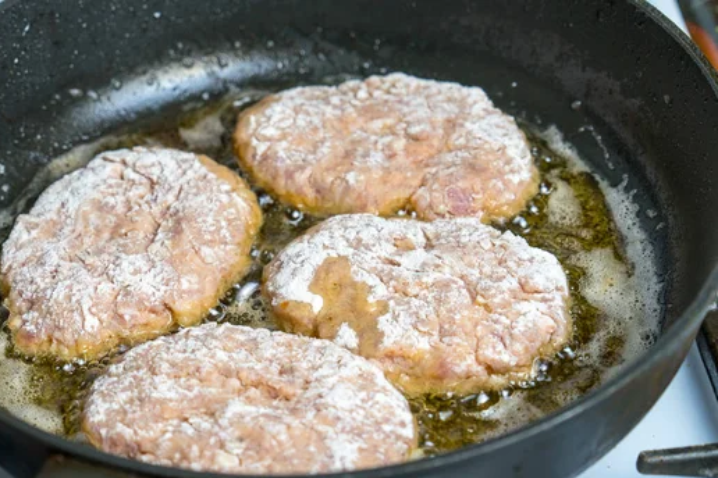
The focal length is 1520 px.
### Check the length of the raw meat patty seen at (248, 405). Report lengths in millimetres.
100 mm

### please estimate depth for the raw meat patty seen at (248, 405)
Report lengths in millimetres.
471 mm

